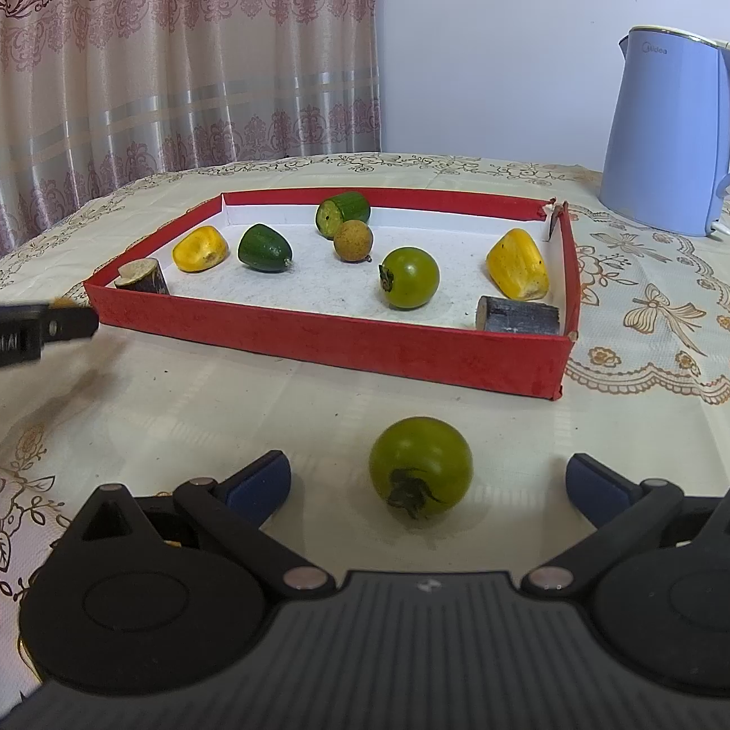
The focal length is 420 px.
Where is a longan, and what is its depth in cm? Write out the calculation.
Position in the image: (352, 241)
Edges: (353, 219), (353, 263)
Span in the image = 263 - 219 = 44 px
Actual span ~ 3.1 cm
Depth = focal length * actual span / span in the image = 420 * 3.1 / 44 = 29.6 cm
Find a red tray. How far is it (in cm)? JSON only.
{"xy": [328, 336], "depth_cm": 18.8}
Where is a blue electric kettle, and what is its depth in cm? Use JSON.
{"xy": [669, 131], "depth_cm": 33.6}
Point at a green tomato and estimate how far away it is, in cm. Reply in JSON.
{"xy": [420, 466], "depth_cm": 12.5}
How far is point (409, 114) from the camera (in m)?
1.196
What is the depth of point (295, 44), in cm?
93.7
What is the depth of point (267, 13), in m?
0.783
